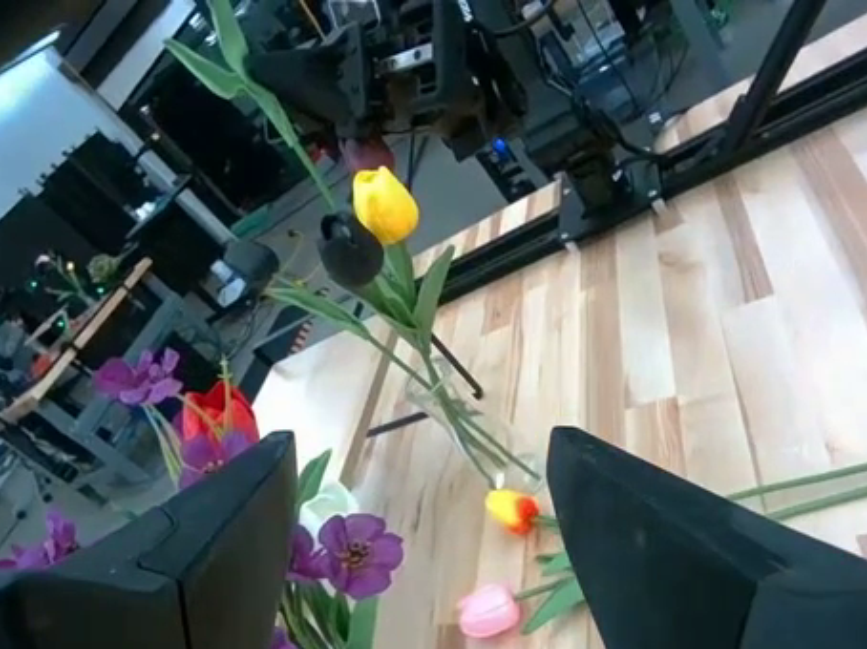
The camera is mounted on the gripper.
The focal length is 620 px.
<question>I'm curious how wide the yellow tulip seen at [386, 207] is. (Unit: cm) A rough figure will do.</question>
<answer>3</answer>
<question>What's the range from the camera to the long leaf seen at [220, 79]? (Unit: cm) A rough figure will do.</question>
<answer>37</answer>
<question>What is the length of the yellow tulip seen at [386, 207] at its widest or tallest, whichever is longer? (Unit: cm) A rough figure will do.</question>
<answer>5</answer>
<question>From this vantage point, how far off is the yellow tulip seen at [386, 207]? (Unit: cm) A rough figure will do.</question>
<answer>35</answer>
